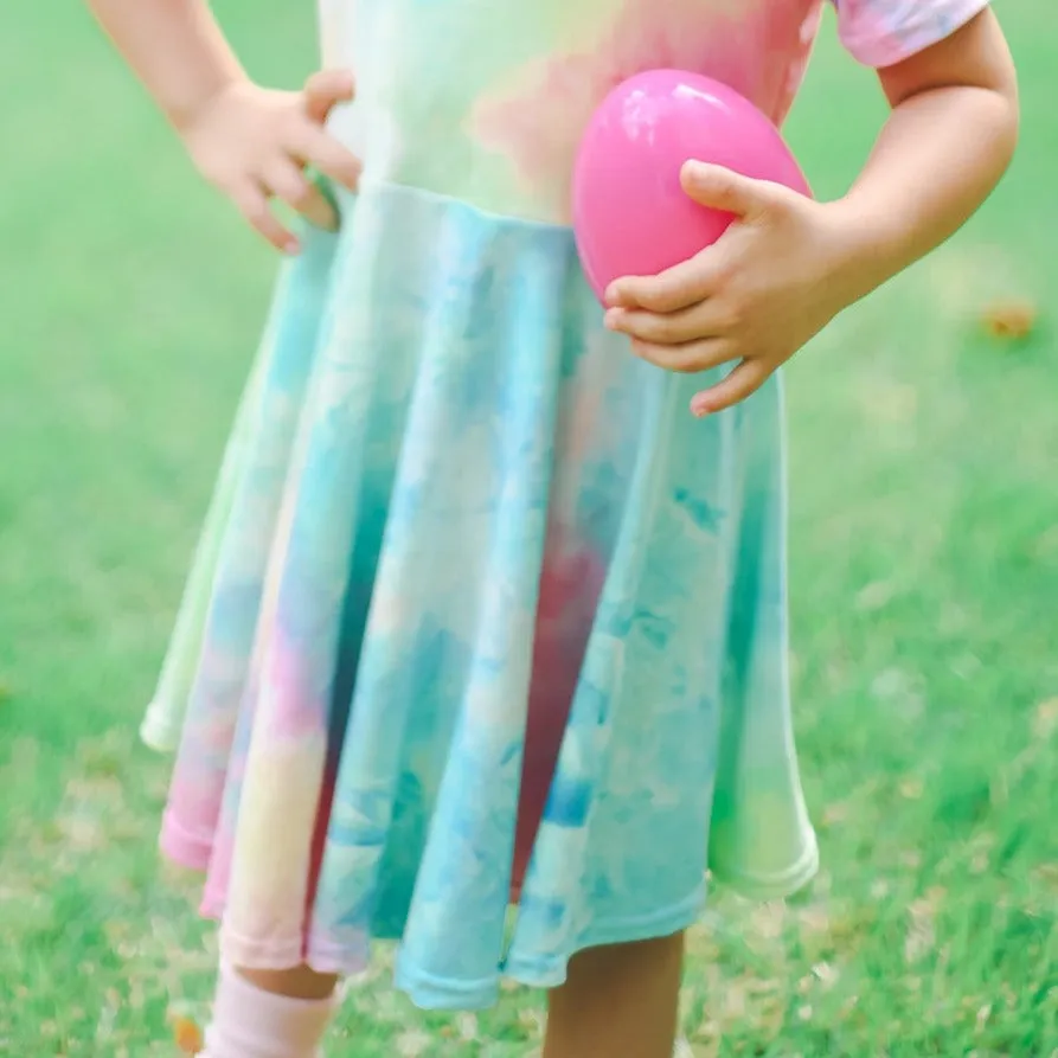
**For the tie-dye skirt, is its width over 400mm?**
No.

**Where along the depth axis is the white ribbed sock, counting from the camera (millimeters)? Leave out the unit.**
1061

